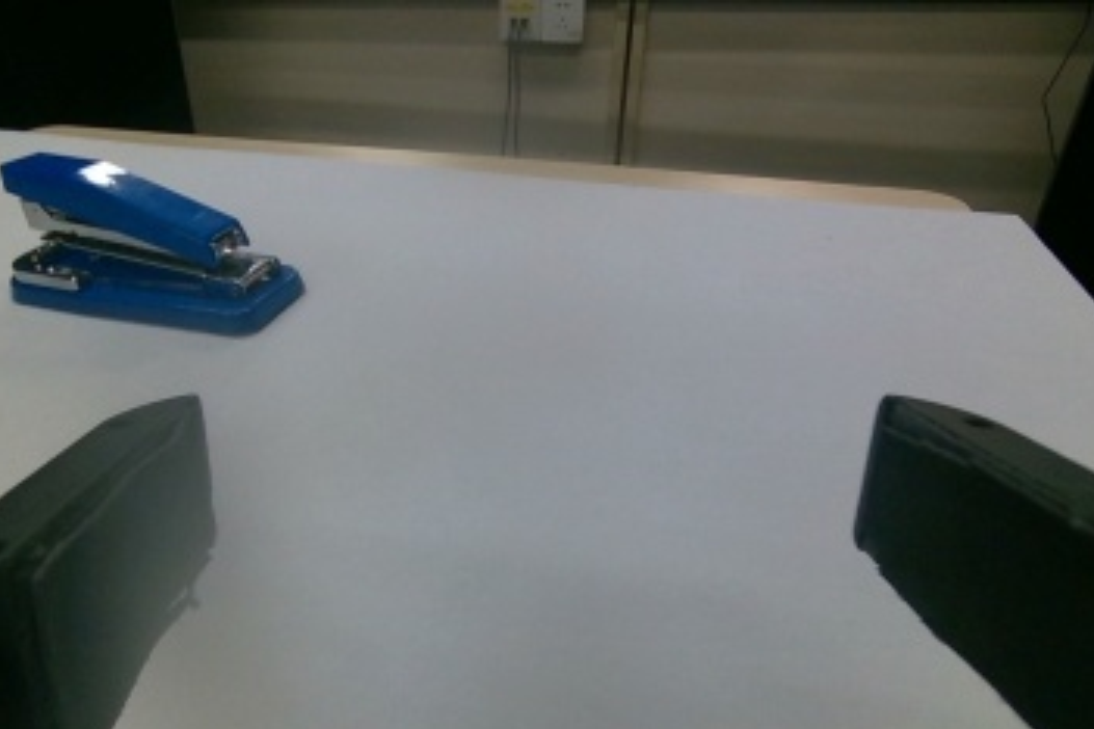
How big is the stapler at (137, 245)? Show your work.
Actual size ≈ 12.2 cm
Opposite edges: (35, 228), (293, 271)
Apparent size = √((293 − 35)² + (271 − 228)²) = 262 px
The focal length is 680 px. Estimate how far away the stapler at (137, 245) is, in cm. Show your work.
Depth = focal length × actual size ÷ apparent size = 680 × 12.2 ÷ 262 = 31.7 cm
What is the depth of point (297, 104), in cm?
161.3
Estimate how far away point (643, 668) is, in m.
0.15
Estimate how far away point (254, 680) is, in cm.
15.2
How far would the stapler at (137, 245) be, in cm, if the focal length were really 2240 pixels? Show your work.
Depth = focal length × actual size ÷ apparent size = 2240 × 12.2 ÷ 262 = 104.3 cm
